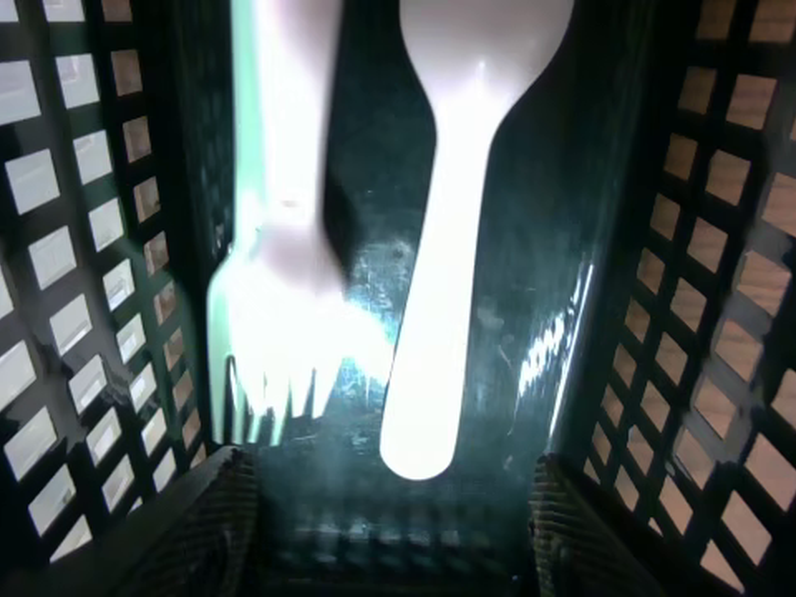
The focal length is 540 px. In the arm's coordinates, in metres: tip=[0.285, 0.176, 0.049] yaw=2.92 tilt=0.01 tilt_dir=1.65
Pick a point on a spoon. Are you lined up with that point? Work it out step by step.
Spoon: at (481, 42)
Where the gripper would land: (390, 339)
Offset right in the image ~ 0.018 m
Offset up in the image ~ 0.073 m
Image right, in the arm's axes = (cos(yaw), sin(yaw)) = (cos(2.92), sin(2.92)) = (-0.976, 0.220)
Image up, in the arm's axes = (-sin(yaw), cos(yaw)) = (-0.220, -0.976)
Move = offset right * image right + offset up * image up = 0.018 * (-0.976, 0.220) + 0.073 * (-0.220, -0.976) = (-0.034, -0.067) m
Target = tip + move = (0.285, 0.176) + (-0.034, -0.067) = (0.251, 0.109) m
Length of the move = sqrt((-0.034)**2 + (-0.067)**2) = 0.075 m
Lined up (within 0.02 m)? 0.075 >= 0.02, so no
